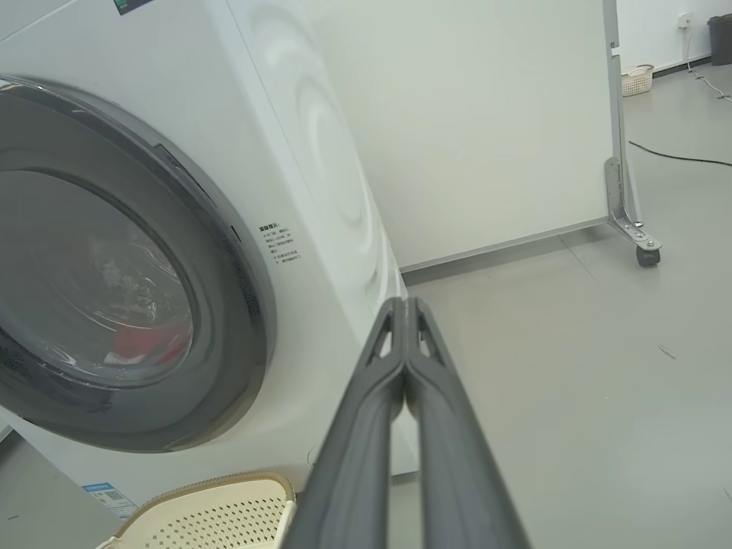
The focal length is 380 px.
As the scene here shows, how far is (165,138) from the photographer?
365 millimetres

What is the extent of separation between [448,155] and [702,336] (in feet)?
2.051

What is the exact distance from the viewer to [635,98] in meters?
2.072

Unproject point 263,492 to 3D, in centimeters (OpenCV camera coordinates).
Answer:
(-14.4, 30.5, 50.5)

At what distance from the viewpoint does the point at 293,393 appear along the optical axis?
1.584 feet

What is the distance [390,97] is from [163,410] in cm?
75.9

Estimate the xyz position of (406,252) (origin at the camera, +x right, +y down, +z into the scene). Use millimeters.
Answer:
(108, -62, 1016)

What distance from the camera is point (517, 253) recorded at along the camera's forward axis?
3.480 feet

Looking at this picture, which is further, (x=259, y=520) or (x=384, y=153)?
(x=384, y=153)

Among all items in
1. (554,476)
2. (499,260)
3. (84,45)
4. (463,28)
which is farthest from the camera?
(499,260)

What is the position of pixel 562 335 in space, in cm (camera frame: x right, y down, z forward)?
(38.9, 11.9, 70.9)

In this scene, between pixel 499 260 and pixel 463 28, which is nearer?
pixel 463 28

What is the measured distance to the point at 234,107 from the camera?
34.5 cm

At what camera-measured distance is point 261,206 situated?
14.87 inches

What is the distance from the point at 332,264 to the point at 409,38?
2.106ft

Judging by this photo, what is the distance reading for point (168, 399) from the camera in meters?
0.478

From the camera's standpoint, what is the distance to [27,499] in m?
0.865

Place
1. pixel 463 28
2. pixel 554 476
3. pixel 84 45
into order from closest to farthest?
pixel 84 45
pixel 554 476
pixel 463 28

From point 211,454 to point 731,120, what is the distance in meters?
1.950

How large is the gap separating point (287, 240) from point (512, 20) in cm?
73.0

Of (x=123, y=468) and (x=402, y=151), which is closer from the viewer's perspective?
(x=123, y=468)

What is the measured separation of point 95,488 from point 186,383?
0.358m

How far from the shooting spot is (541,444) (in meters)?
0.522
